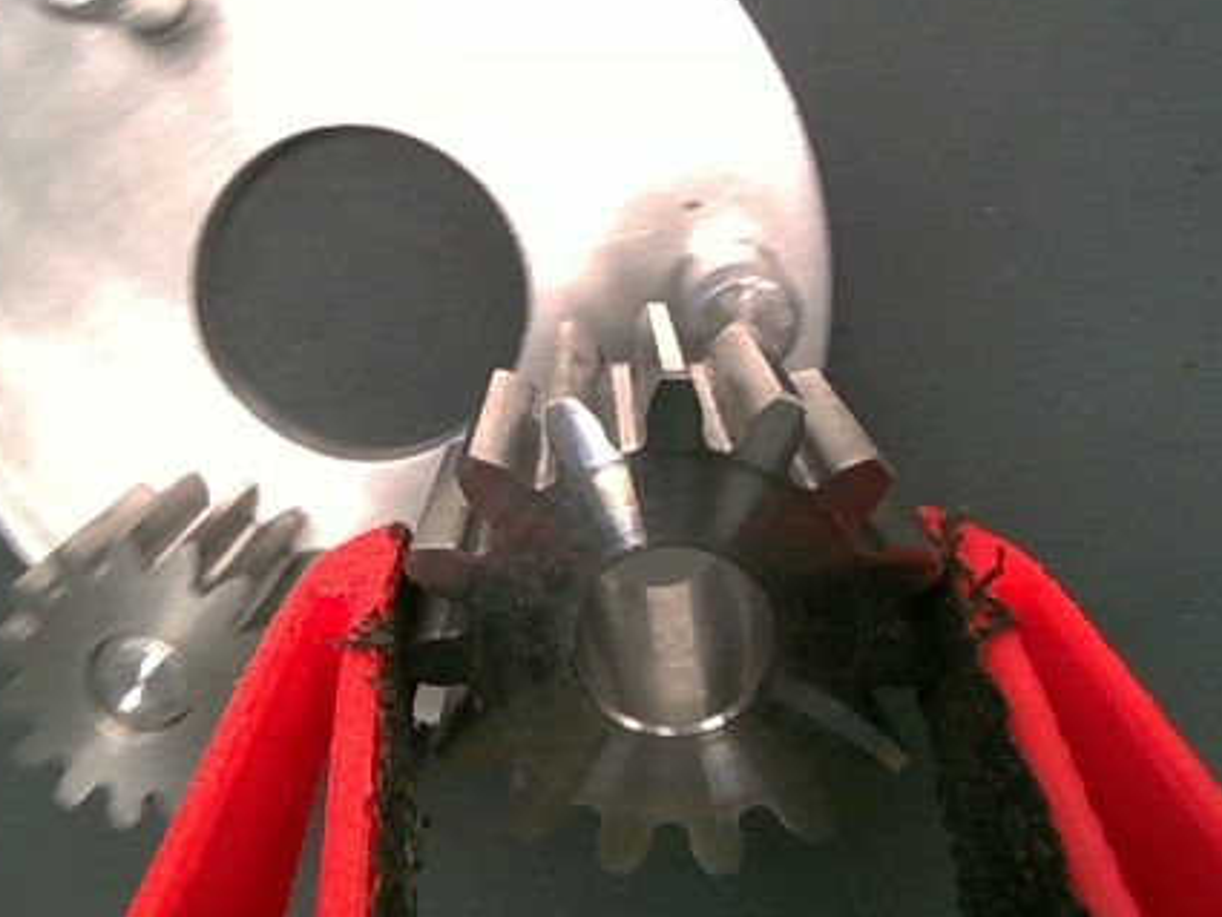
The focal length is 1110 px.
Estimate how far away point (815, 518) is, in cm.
8.1
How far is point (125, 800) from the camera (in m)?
0.15
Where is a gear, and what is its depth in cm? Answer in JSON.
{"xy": [674, 576], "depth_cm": 8.7}
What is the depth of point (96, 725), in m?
0.15
